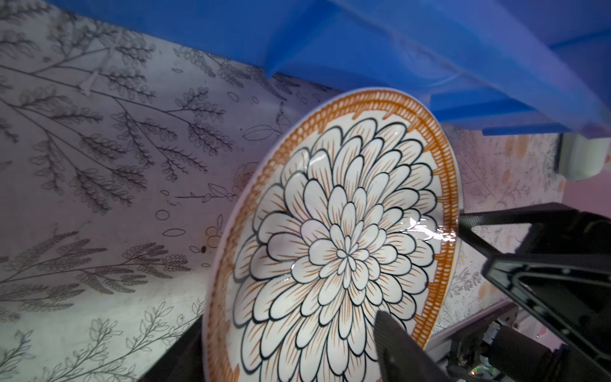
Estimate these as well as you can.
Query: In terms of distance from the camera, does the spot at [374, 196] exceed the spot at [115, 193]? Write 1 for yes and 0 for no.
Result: 1
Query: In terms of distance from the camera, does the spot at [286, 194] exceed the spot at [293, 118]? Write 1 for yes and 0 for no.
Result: 0
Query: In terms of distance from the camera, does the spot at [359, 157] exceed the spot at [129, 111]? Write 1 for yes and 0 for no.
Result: 1
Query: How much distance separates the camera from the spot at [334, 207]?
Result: 145 mm
